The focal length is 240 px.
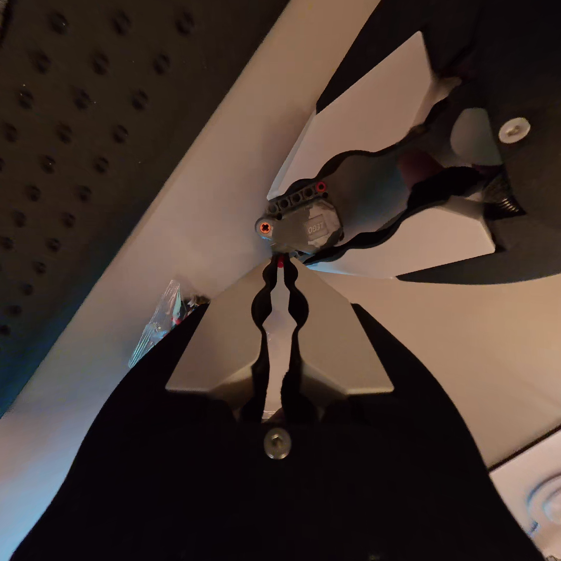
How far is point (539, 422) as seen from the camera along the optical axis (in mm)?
211

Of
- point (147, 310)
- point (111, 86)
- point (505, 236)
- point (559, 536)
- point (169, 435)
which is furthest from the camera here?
point (559, 536)

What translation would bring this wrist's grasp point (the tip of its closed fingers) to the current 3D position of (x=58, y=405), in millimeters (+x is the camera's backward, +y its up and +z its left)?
(-72, -135, 212)

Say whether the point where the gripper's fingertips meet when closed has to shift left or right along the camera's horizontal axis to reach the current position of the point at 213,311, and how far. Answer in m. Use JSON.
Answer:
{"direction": "left", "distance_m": 0.026}

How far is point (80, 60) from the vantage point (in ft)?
0.400

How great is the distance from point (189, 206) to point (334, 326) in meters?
0.133

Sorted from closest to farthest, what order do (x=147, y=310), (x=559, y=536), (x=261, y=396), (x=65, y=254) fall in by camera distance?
(x=65, y=254) < (x=147, y=310) < (x=261, y=396) < (x=559, y=536)

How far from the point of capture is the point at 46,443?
0.241m

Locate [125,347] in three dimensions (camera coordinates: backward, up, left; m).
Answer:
(-0.202, -0.057, 0.133)

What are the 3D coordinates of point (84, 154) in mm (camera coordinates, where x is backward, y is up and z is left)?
(-136, 73, 113)

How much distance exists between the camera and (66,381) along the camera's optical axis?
215 mm

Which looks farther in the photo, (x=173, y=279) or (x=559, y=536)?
(x=559, y=536)

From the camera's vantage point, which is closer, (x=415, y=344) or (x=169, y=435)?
(x=169, y=435)

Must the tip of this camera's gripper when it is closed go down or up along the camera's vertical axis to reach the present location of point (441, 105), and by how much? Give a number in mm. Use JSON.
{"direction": "up", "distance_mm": 51}

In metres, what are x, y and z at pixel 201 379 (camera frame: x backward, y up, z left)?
(-0.066, -0.028, 0.022)

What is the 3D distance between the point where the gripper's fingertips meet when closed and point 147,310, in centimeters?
12.0

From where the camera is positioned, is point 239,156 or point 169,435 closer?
point 169,435

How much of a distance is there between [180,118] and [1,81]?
92 mm

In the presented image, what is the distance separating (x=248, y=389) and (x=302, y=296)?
4.3 centimetres

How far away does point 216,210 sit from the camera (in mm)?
163

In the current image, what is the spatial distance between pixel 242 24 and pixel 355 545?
0.645 ft

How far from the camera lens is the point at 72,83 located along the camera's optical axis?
0.125 m

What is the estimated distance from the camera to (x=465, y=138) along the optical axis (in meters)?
0.091

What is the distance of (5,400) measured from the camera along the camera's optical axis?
21.1cm

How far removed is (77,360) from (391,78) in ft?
0.939

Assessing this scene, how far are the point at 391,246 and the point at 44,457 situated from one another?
1.267 ft

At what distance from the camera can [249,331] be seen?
81 mm
